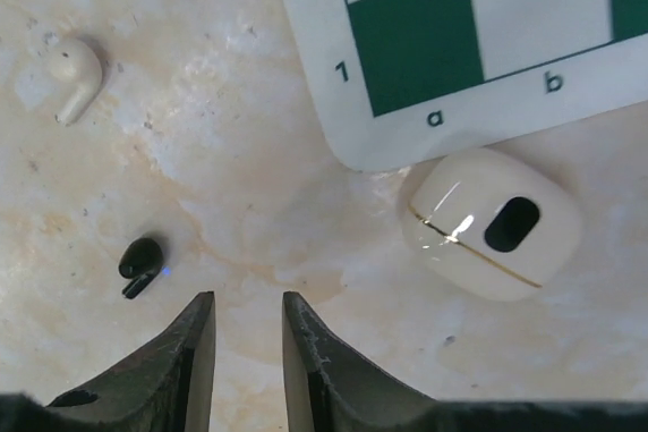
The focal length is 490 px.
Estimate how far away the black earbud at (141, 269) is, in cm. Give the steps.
Physical size: about 1.6 cm
Endpoints: (125, 253), (152, 280)
Apparent size = sqrt((152 - 125)^2 + (280 - 253)^2) = 38 px
Depth = focal length * physical size / apparent size = 490 * 1.6 / 38 = 20.6 cm
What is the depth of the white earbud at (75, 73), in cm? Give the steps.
Physical size: about 2.6 cm
Endpoints: (70, 37), (82, 112)
Apparent size = sqrt((82 - 70)^2 + (112 - 37)^2) = 76 px
Depth = focal length * physical size / apparent size = 490 * 2.6 / 76 = 16.8 cm
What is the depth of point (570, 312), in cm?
18.8
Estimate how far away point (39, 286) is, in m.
0.219
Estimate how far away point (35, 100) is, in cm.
18.5
